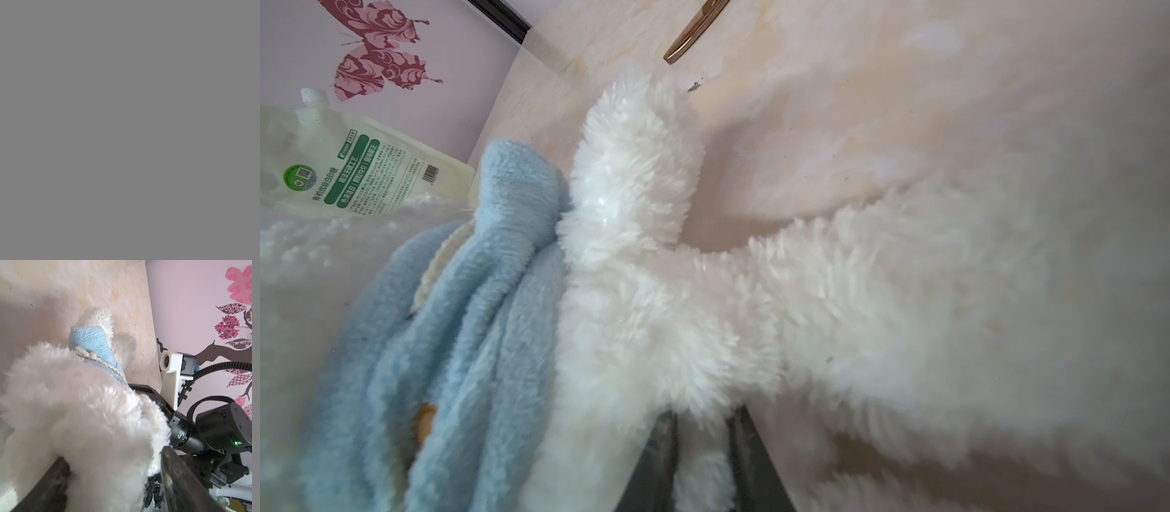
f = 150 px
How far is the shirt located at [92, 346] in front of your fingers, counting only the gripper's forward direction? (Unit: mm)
Around 80 mm
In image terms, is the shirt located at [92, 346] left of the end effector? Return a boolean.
True
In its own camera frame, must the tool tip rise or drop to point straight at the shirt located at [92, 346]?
Up
